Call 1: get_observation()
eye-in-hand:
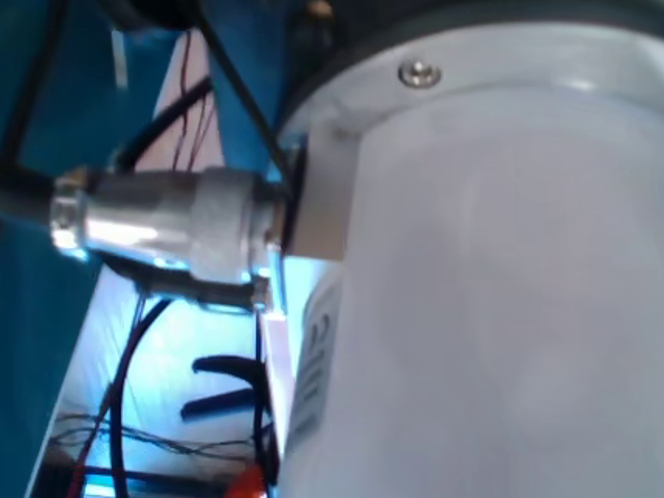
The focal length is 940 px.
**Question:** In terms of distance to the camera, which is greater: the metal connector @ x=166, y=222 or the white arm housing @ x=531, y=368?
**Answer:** the metal connector

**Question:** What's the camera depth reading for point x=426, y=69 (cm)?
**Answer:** 18.6 cm

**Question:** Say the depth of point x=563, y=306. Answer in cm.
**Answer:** 15.1 cm

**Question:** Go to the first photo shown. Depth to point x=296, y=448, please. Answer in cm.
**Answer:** 16.4 cm

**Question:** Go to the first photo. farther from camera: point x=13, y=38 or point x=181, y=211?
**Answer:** point x=13, y=38

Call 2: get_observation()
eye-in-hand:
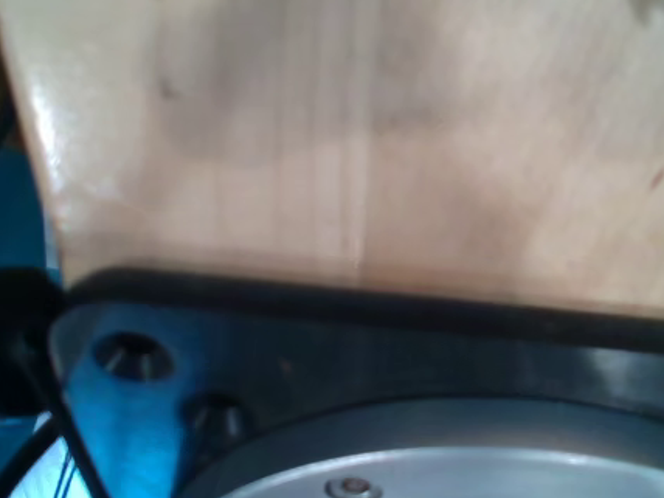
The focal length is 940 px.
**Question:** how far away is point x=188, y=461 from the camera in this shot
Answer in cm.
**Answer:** 15.4 cm

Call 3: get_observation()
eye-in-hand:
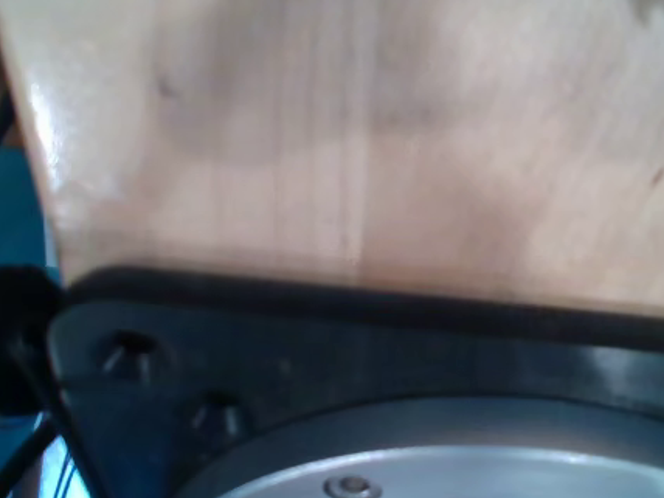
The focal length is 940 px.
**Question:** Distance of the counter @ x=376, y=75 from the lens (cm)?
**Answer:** 10.7 cm

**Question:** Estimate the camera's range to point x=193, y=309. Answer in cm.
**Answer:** 13.2 cm

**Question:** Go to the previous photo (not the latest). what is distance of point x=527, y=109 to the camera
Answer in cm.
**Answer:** 10.9 cm

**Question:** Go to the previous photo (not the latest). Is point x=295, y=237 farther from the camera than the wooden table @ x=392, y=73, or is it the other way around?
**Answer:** point x=295, y=237

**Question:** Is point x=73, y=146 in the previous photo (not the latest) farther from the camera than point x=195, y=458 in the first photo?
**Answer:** no

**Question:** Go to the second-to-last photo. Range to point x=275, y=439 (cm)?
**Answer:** 14.0 cm

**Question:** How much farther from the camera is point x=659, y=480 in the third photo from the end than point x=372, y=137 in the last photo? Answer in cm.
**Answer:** 2.3 cm

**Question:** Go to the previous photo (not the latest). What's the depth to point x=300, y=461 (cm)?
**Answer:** 13.7 cm

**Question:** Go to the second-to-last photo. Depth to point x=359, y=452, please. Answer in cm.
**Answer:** 13.3 cm

